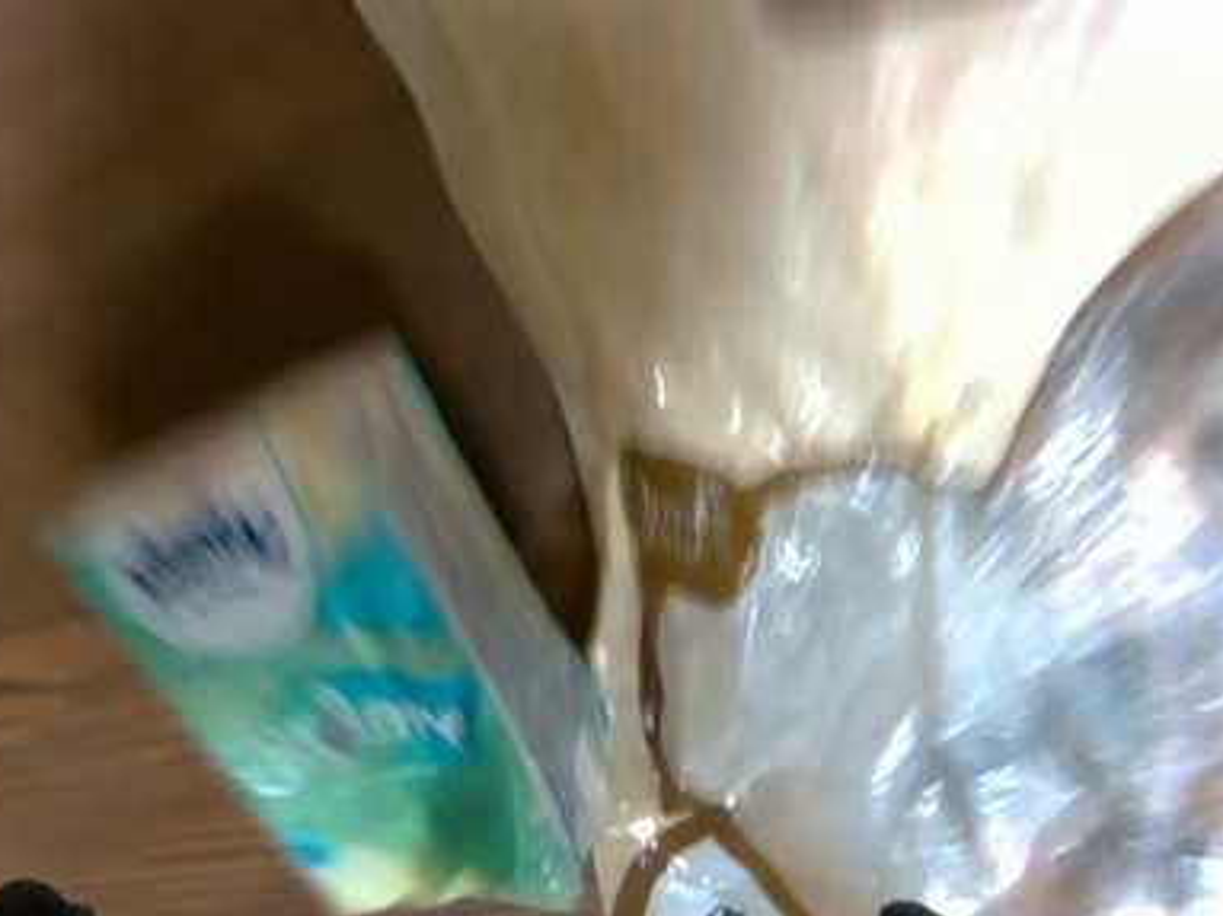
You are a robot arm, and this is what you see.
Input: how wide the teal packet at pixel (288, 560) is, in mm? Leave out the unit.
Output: 52
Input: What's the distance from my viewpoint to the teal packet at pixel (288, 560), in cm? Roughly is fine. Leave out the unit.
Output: 13
